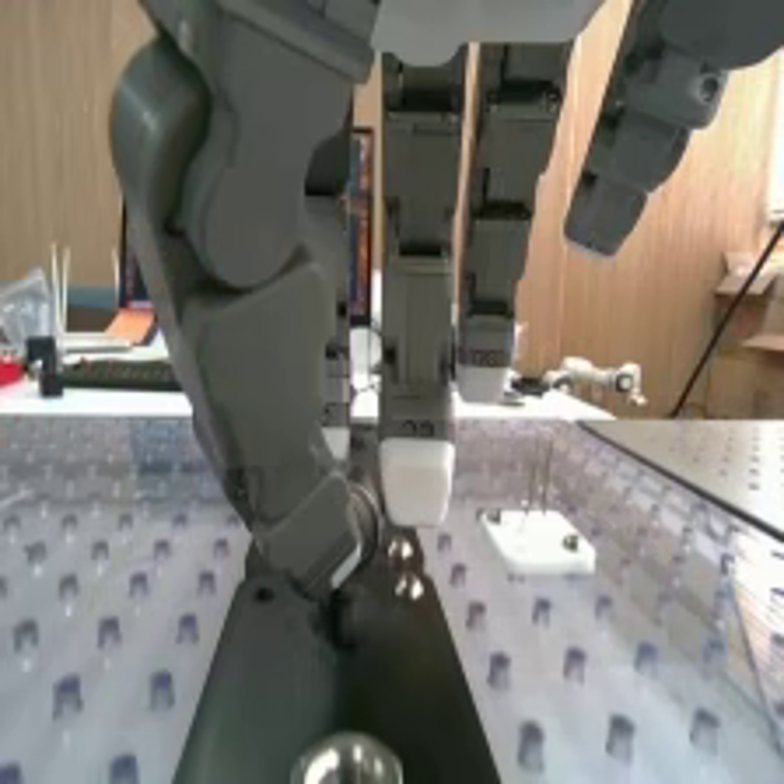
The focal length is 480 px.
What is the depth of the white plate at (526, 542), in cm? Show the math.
Physical span ≈ 4.0 cm
Endpoints: (491, 542), (586, 542)
Span in pixels = 586 − 491 = 95 px
Depth = focal length × physical span ÷ span in pixels = 480 × 4.0 ÷ 95 = 20.2 cm
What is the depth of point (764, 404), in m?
2.67
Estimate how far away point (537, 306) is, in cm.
264.2
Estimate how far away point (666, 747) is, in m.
0.12
